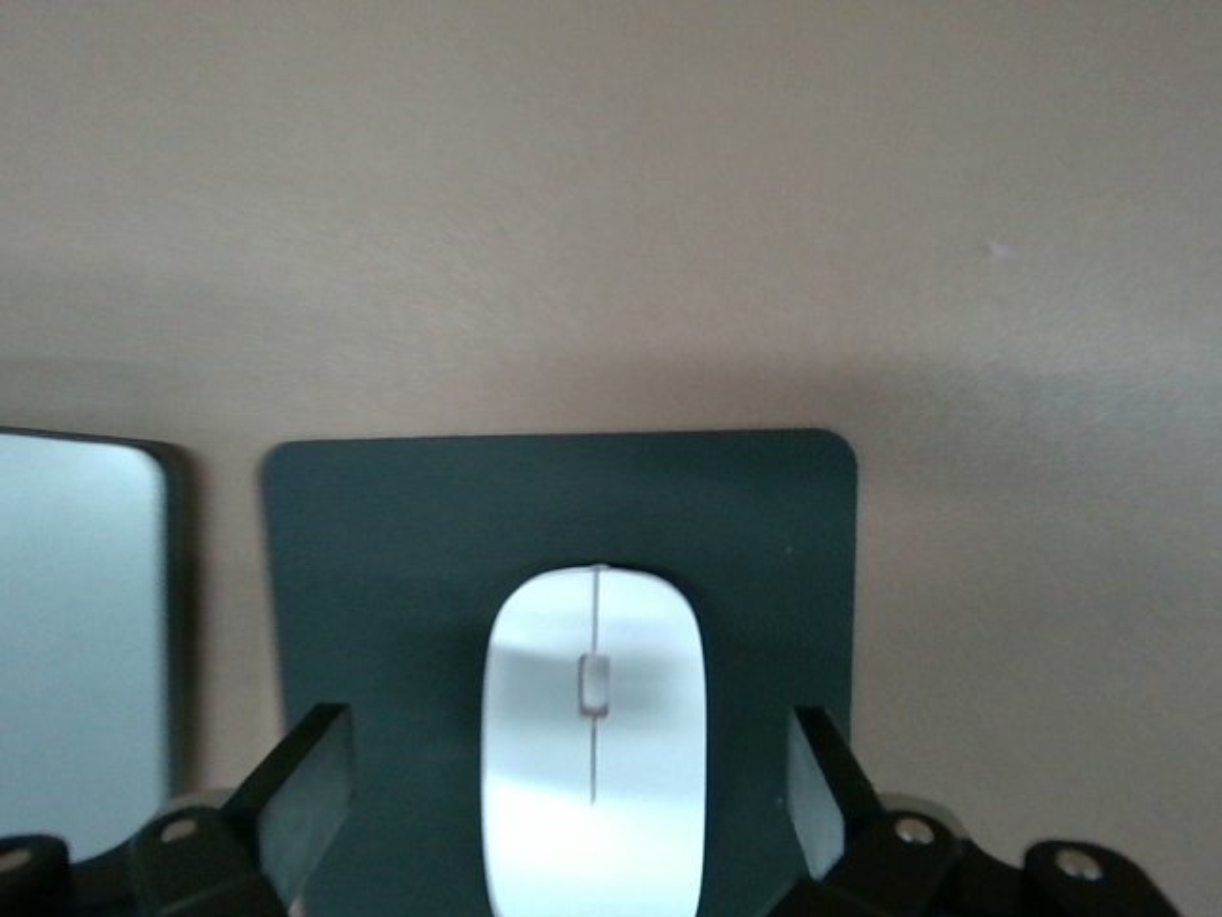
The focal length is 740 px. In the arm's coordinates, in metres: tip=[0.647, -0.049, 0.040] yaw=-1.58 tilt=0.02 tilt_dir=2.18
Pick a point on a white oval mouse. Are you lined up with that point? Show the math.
White oval mouse: pixel (592, 753)
Spot straight below the gripper: (578, 702)
Error right in the picture ~ 0.003 m
Error up in the picture ~ -0.014 m
Picture right, in the arm's axes = (cos(yaw), sin(yaw)) = (cos(-1.58), sin(-1.58)) = (-0.009, -1.000)
Picture up, in the arm's axes = (-sin(yaw), cos(yaw)) = (1.000, -0.009)
Move = error right * picture right + error up * picture up = 0.003 * (-0.009, -1.000) + (-0.014) * (1.000, -0.009) = (-0.014, -0.003) m
Goal = tip + move = (0.647, -0.049) + (-0.014, -0.003) = (0.633, -0.052) m
Length of the move = sqrt((-0.014)**2 + (-0.003)**2) = 0.014 m
Lined up (within 0.02 m)? 0.014 < 0.02, so yes
